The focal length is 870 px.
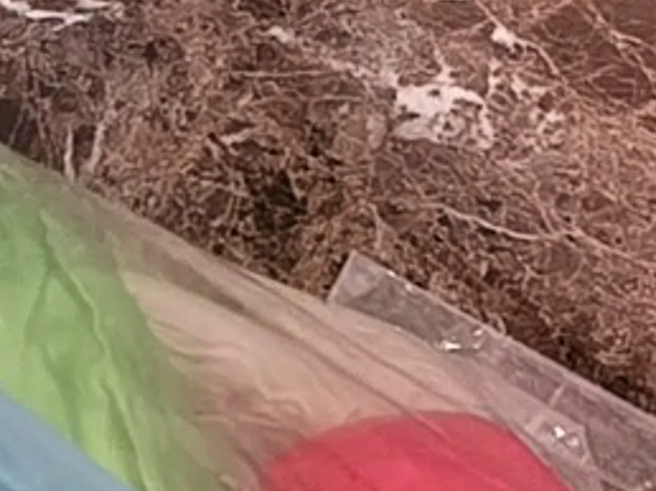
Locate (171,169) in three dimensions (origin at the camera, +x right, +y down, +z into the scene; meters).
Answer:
(-0.049, -0.024, 0.269)

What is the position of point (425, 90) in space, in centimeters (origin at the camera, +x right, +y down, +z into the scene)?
(3.1, -4.8, 27.0)

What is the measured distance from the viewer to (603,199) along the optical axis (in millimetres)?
250

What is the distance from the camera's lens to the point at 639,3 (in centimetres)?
27.4

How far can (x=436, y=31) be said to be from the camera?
0.912 ft

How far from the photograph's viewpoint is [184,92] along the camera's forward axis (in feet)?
0.92

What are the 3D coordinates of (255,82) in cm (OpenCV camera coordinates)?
(-2.3, -5.3, 27.8)

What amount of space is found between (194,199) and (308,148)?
0.126 feet

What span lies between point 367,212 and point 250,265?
0.124ft

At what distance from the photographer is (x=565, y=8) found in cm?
27.7

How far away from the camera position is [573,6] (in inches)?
10.89

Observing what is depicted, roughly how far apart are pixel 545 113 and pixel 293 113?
7.9 centimetres

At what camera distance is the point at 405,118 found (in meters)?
0.27

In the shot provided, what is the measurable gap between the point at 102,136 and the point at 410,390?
0.13 metres

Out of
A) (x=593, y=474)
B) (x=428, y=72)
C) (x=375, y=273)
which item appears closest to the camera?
(x=593, y=474)

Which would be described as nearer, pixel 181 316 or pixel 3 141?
pixel 181 316

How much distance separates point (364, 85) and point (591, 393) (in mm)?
117

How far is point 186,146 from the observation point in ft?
0.89

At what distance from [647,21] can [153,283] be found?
18.0 centimetres

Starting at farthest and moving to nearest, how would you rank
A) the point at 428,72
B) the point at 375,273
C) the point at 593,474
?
the point at 428,72
the point at 375,273
the point at 593,474

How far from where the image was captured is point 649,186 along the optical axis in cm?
25.1

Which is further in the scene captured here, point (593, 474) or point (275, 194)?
point (275, 194)

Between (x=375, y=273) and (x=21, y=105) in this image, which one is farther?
(x=21, y=105)
